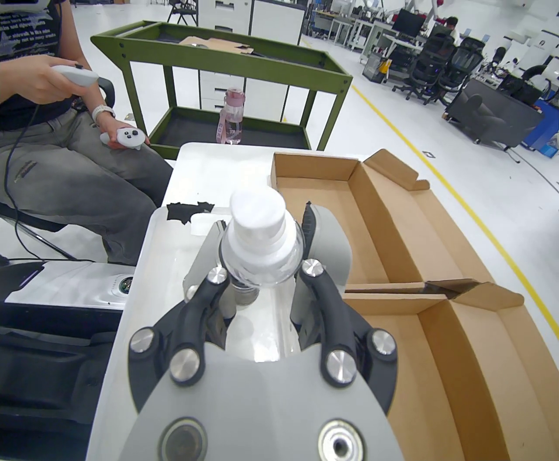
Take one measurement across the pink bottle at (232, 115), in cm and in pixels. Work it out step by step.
True size ≈ 9.4 cm
Endpoints: (219, 114), (242, 117)
Size in the image = √((242 − 219)² + (117 − 114)²) = 23 px
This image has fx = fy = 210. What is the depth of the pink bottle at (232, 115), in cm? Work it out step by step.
Depth = focal length × true size ÷ size in the image = 210 × 9.4 ÷ 23 = 85.8 cm
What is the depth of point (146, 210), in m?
0.56
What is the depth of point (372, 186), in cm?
44.8
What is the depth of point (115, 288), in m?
0.53
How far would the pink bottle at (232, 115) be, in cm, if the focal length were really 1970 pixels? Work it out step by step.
Depth = focal length × true size ÷ size in the image = 1970 × 9.4 ÷ 23 = 805.1 cm
